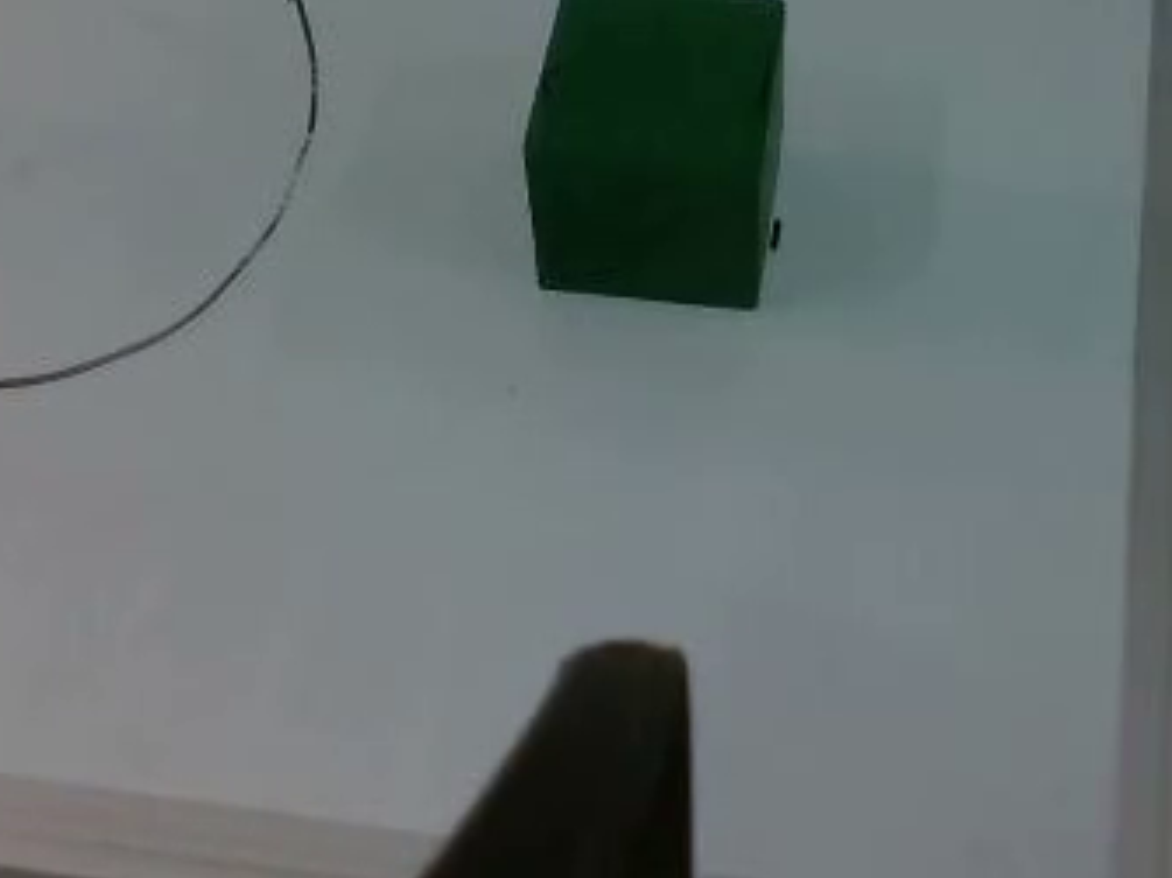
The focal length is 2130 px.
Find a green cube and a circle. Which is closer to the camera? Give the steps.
Green cube: pixel (655, 145), depth ≈ 43.1 cm
Circle: pixel (5, 145), depth ≈ 49.7 cm
Comparison: 43.1 < 49.7
Answer: green cube
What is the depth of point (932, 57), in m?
0.517
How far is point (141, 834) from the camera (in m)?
0.390
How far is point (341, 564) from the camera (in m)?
0.425
